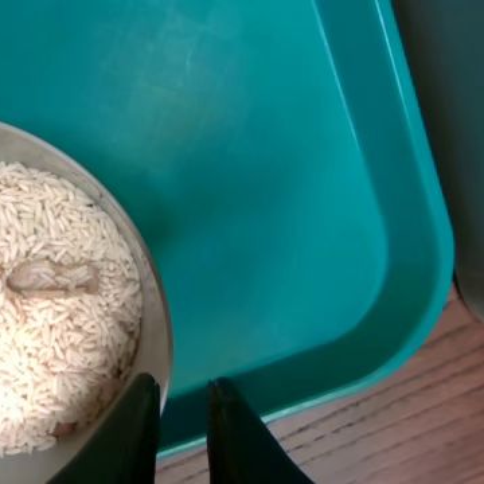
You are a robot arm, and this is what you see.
Q: How far away along the pointing direction is the teal tray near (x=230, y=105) from the gripper fingertips?
A: 87 millimetres
Q: Before approaching the teal tray, how far must I move horizontally and vertically to be lined up?
A: 16 millimetres right / 49 millimetres up
